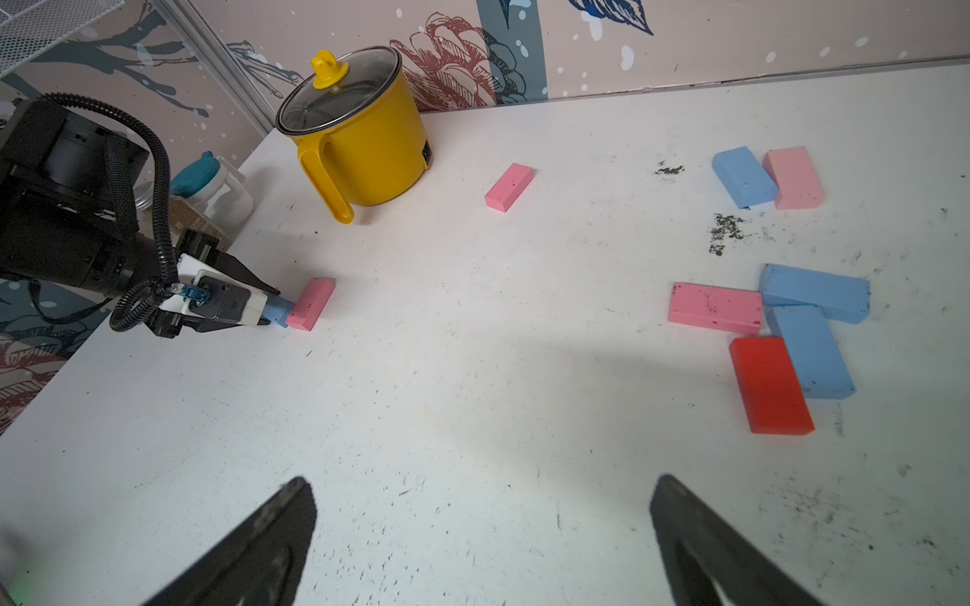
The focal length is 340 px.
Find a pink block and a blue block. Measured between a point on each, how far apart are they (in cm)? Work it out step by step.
Pink block: pixel (715, 308), depth ≈ 26.5 cm
Blue block: pixel (796, 322), depth ≈ 24.4 cm
Offset across the image ≈ 4.5 cm
Depth offset = 26.5 - 24.4 = 2.1 cm
Straight-line distance = √(offset across the image² + depth offset²) = √(4.5² + 2.1²) = 5.0 cm
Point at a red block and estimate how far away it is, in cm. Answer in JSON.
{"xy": [776, 409], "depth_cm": 22.3}
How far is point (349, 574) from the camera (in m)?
0.254
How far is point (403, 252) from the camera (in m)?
0.419
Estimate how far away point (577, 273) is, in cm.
33.4
